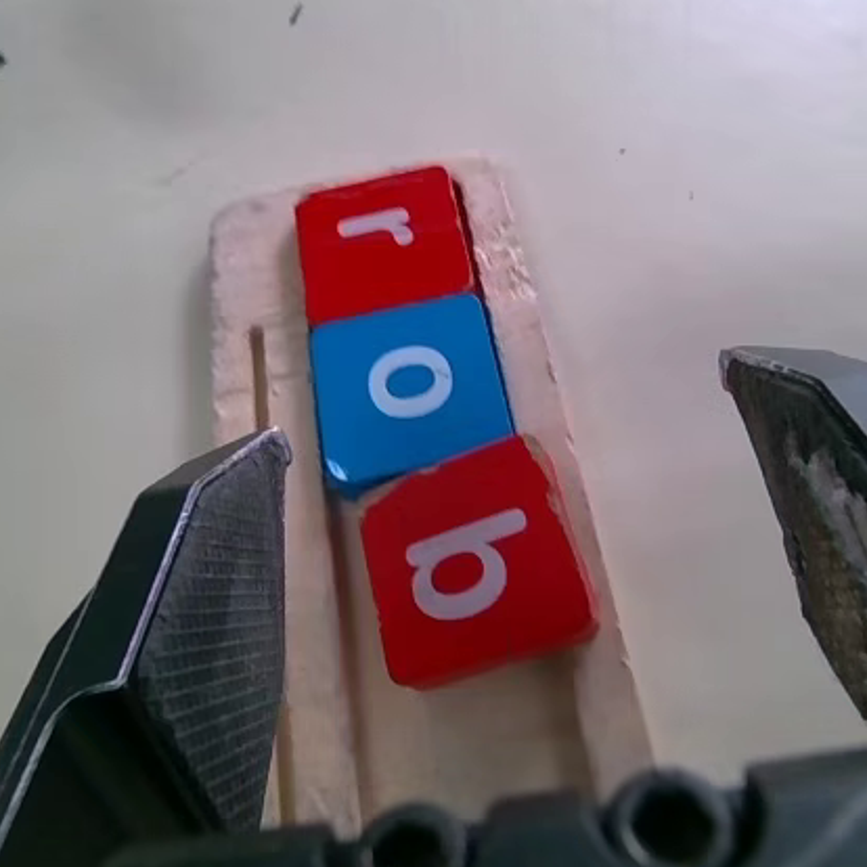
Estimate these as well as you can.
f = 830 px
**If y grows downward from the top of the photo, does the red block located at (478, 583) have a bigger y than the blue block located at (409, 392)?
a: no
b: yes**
b: yes

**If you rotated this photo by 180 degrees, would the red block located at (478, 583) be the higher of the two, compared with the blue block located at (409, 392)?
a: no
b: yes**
b: yes

